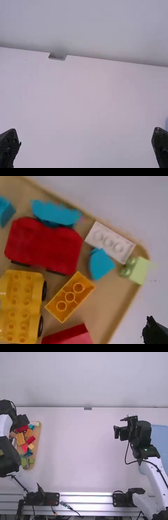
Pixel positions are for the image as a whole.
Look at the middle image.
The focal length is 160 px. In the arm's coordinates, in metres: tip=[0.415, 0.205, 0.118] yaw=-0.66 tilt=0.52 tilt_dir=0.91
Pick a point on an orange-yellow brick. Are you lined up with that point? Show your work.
Orange-yellow brick: pixel (70, 297)
Going straight down, the gripper lands at: (63, 303)
Gap right in the picture ≈ 0.009 m
Gap up in the picture ≈ 0.008 m
Picture right, in the arm's axes = (cos(yaw), sin(yaw)) = (cos(-0.66), sin(-0.66)) = (0.790, -0.613)
Picture up, in the arm's axes = (-sin(yaw), cos(yaw)) = (0.613, 0.790)
Move = gap right × picture right + gap up × picture up = 0.009 × (0.790, -0.613) + 0.008 × (0.613, 0.790) = (0.012, 0.001) m
New position = tip + move = (0.415, 0.205) + (0.012, 0.001) = (0.427, 0.206) m
Distance to move = √(0.012² + 0.001²) = 0.012 m
Lined up (within 0.02 m)? 0.012 < 0.02, so yes
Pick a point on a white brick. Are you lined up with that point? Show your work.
White brick: pixel (110, 242)
Going straight down, the gripper lands at: (63, 303)
Gap right in the picture ≈ 0.065 m
Gap up in the picture ≈ 0.082 m
Picture right, in the arm's axes = (cos(yaw), sin(yaw)) = (cos(-0.66), sin(-0.66)) = (0.790, -0.613)
Picture up, in the arm's axes = (-sin(yaw), cos(yaw)) = (0.613, 0.790)
Move = gap right × picture right + gap up × picture up = 0.065 × (0.790, -0.613) + 0.082 × (0.613, 0.790) = (0.102, 0.025) m
New position = tip + move = (0.415, 0.205) + (0.102, 0.025) = (0.517, 0.230) m
Distance to move = √(0.102² + 0.025²) = 0.105 m
Lined up (within 0.02 m)? 0.105 ≥ 0.02, so no
